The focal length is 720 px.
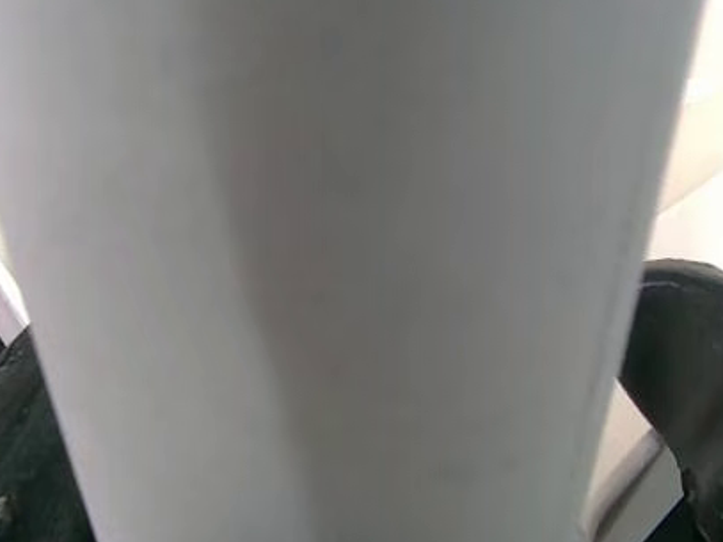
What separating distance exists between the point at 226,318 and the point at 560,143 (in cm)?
2.9

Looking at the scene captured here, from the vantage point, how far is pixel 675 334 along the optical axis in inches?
3.02

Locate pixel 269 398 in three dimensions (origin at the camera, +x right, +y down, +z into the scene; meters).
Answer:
(-0.008, 0.010, 0.059)

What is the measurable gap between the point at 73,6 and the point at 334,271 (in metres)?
0.026

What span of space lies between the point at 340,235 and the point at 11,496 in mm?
34

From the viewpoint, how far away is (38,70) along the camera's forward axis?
5.2 centimetres

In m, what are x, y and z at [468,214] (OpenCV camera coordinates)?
(0.008, -0.004, 0.053)

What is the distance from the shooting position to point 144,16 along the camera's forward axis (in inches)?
1.85

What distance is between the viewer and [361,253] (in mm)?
53

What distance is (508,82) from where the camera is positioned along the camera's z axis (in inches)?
1.97

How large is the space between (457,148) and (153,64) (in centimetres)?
2.2

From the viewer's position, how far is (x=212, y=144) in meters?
0.050

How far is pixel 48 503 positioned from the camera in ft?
0.203

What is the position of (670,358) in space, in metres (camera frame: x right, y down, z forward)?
(0.033, 0.009, 0.078)

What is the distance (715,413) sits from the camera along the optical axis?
7.0 cm

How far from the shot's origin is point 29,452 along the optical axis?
0.199 feet

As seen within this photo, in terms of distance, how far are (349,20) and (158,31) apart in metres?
0.013
